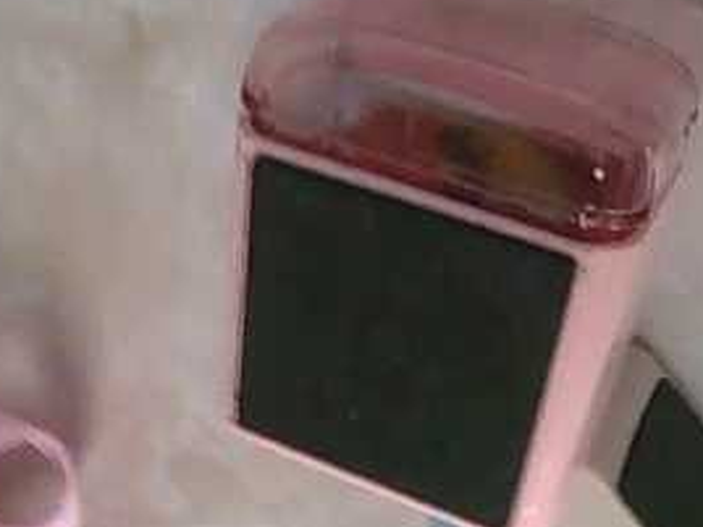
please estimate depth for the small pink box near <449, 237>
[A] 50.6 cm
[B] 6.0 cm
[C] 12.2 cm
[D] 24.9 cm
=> [C]
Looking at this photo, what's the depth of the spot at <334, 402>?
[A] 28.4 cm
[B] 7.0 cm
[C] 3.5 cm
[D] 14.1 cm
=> [D]
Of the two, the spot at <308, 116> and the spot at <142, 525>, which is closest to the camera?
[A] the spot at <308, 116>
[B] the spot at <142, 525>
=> [A]
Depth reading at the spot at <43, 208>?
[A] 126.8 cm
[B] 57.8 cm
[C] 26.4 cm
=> [C]
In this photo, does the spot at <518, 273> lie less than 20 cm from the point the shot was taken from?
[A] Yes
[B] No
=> [A]
